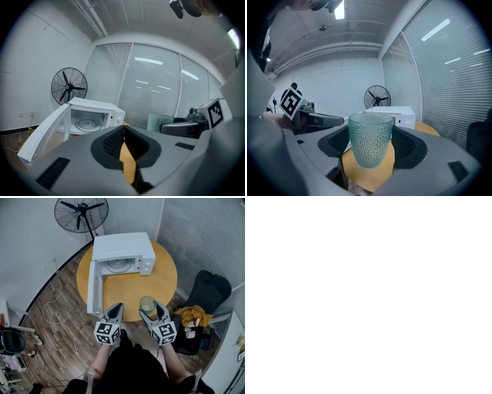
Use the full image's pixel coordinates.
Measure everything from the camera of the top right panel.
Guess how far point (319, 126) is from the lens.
About 0.11 meters
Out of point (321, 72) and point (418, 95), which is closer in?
Point (418, 95)
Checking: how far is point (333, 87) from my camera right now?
About 1.68 meters
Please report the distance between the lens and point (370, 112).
About 0.52 meters
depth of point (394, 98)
About 1.36 meters
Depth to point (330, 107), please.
About 1.64 meters
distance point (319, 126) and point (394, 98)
About 1.45 meters
